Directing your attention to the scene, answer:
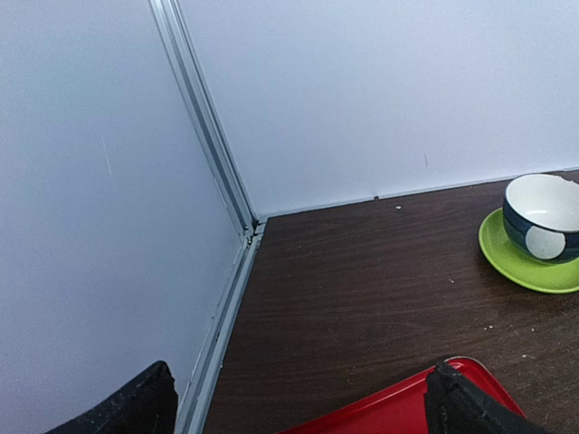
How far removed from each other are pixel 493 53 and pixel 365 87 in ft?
0.687

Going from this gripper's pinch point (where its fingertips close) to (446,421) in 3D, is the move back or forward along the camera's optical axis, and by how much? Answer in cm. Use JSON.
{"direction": "back", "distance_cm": 1.8}

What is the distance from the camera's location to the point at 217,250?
1.426 feet

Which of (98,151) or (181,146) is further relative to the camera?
(181,146)

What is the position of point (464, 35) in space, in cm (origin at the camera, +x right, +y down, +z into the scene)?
(23.9, -27.1, 33.0)

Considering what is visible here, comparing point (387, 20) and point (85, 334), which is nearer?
point (85, 334)

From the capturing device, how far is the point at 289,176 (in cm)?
48.9

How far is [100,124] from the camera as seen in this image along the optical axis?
24.0cm

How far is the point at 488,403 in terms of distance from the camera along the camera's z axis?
0.198 ft

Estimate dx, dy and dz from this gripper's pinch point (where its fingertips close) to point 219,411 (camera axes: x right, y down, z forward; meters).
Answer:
(-0.070, 0.111, 0.136)

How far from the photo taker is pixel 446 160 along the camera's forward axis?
0.438 metres

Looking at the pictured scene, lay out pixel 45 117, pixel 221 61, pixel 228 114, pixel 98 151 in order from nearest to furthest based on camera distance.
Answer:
pixel 45 117 < pixel 98 151 < pixel 221 61 < pixel 228 114

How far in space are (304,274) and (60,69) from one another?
13.33 inches

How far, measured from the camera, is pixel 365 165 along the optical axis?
464mm

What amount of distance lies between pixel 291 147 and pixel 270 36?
0.174m

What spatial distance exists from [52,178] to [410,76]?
0.440 meters

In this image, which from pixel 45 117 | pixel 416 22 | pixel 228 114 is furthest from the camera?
pixel 228 114

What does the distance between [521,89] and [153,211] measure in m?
0.545

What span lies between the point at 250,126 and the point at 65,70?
0.951ft

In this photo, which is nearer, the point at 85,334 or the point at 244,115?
the point at 85,334

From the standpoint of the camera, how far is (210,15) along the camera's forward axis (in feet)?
1.178

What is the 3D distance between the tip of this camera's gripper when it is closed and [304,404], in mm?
158

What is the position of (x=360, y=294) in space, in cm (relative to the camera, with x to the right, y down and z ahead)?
(6.6, 7.1, 30.8)

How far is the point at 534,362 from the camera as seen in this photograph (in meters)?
0.181

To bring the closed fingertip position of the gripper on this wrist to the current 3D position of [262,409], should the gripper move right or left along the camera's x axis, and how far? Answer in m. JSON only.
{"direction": "left", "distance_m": 0.030}

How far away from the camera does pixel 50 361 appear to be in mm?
150

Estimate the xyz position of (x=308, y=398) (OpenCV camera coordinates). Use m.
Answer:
(0.010, 0.142, 0.224)
